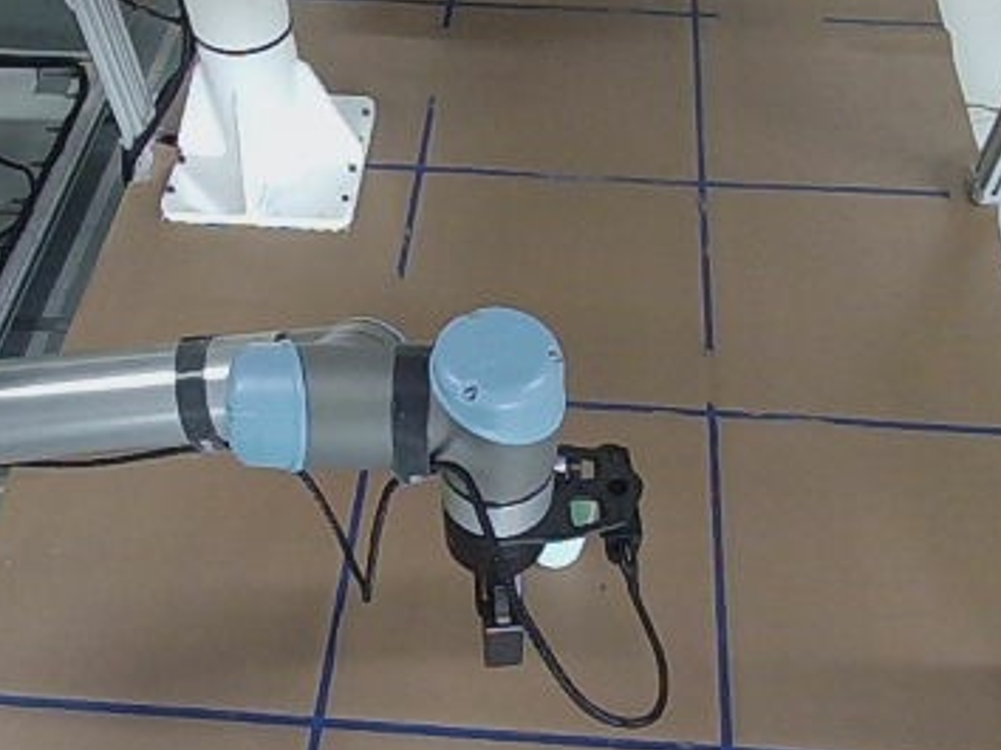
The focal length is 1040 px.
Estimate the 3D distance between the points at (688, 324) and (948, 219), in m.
0.42
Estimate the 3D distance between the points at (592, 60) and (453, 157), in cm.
30.9
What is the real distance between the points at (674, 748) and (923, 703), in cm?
25.5
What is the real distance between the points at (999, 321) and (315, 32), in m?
1.11
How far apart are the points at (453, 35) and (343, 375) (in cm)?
123.1
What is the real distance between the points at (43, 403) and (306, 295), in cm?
65.3
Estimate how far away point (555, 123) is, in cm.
155.2
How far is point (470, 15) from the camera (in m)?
1.70
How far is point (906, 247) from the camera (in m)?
1.40
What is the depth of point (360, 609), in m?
1.09
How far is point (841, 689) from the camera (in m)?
1.05
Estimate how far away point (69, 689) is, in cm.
104.2
